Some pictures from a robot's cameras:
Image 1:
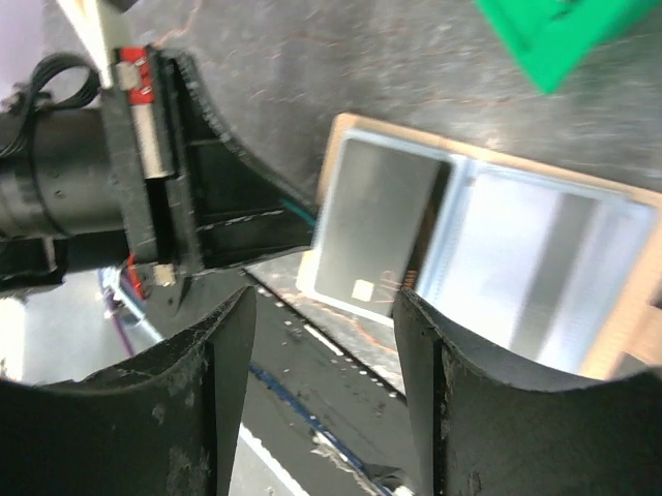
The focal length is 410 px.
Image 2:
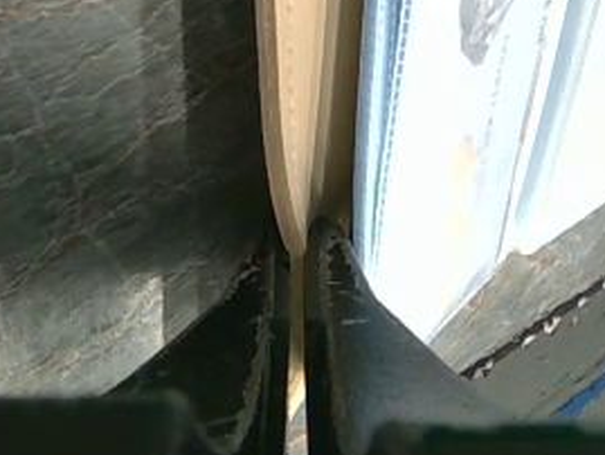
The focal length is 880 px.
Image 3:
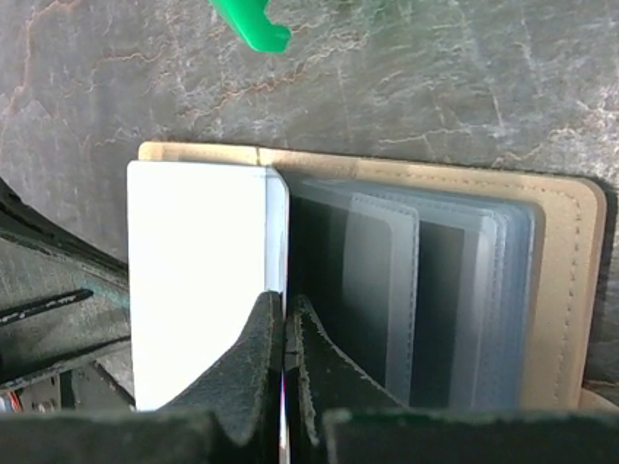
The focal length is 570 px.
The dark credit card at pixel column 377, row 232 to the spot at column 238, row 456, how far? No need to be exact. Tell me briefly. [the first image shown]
That's roughly 240 millimetres.

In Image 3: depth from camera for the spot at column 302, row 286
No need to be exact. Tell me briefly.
162 millimetres from the camera.

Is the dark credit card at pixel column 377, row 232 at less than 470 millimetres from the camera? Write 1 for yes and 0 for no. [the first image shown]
1

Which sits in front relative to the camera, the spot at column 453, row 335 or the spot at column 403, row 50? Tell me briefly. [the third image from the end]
The spot at column 453, row 335, I think.

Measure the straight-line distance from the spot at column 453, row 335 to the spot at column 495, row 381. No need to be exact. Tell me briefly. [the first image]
That's roughly 32 millimetres.

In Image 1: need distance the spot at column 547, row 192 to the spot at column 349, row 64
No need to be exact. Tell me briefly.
124 millimetres or so.

